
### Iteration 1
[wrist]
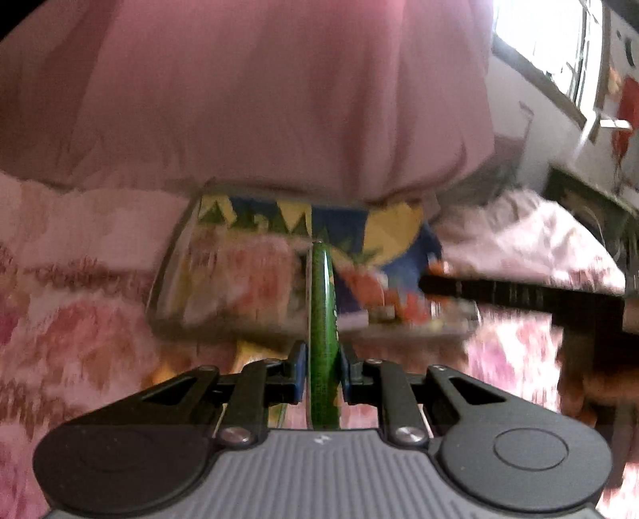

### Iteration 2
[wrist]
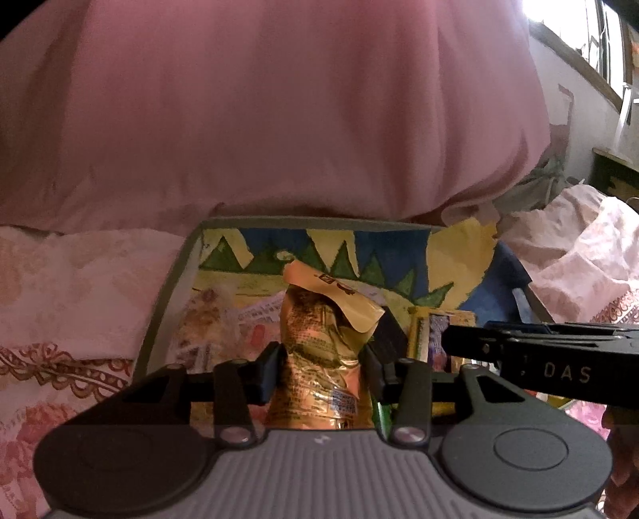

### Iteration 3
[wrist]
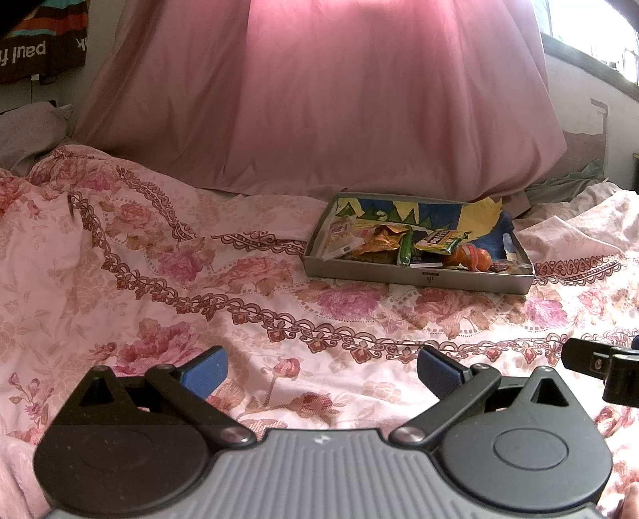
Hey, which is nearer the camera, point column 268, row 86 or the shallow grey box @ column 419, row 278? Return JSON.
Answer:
{"answer": "shallow grey box @ column 419, row 278"}
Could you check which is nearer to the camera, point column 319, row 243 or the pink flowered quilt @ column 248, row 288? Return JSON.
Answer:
{"answer": "pink flowered quilt @ column 248, row 288"}
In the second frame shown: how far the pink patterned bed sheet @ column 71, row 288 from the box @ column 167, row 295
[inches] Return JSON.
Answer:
{"answer_in": 5.0}
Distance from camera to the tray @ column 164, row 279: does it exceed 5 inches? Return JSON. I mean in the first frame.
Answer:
{"answer": true}
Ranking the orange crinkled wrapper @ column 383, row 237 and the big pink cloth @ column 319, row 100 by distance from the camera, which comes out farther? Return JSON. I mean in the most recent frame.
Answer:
{"answer": "big pink cloth"}
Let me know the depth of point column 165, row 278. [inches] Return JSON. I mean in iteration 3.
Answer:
{"answer_in": 16.7}
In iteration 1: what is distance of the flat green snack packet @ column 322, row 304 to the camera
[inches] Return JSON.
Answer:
{"answer_in": 6.1}
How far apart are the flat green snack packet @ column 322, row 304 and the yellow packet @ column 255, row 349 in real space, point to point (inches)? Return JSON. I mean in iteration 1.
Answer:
{"answer_in": 4.6}
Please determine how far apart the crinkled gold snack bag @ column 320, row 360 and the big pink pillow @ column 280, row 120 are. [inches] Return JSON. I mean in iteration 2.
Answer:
{"answer_in": 15.6}
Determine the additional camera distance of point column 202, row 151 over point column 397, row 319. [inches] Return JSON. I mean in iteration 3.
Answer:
{"answer_in": 16.9}
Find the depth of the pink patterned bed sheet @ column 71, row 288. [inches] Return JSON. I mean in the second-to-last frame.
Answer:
{"answer_in": 8.7}
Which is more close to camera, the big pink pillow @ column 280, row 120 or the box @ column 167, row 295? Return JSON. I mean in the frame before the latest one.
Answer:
{"answer": "box"}
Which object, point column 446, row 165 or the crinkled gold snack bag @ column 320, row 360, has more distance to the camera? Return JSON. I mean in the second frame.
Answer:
{"answer": "point column 446, row 165"}
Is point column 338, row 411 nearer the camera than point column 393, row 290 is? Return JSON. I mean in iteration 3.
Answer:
{"answer": true}
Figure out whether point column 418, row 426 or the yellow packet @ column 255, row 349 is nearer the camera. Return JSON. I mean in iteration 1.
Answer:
{"answer": "point column 418, row 426"}
